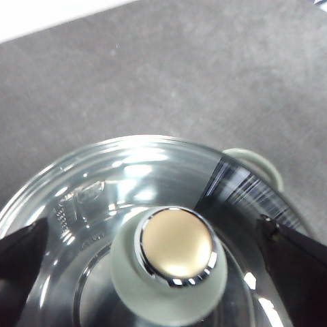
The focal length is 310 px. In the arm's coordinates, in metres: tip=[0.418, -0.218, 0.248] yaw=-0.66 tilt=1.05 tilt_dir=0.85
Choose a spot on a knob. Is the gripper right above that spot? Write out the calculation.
Knob: at (177, 245)
Where the gripper would land: (147, 263)
Offset right in the image ~ 0.017 m
Offset up in the image ~ 0.011 m
Image right, in the arm's axes = (cos(yaw), sin(yaw)) = (cos(-0.66), sin(-0.66)) = (0.790, -0.613)
Image up, in the arm's axes = (-sin(yaw), cos(yaw)) = (0.613, 0.790)
Move = offset right * image right + offset up * image up = 0.017 * (0.790, -0.613) + 0.011 * (0.613, 0.790) = (0.020, -0.002) m
Target = tip + move = (0.418, -0.218) + (0.020, -0.002) = (0.438, -0.220) m
Distance to move = sqrt(0.020**2 + (-0.002)**2) = 0.02010 m
Lined up (within 0.02 m)? 0.02010 >= 0.02, so no
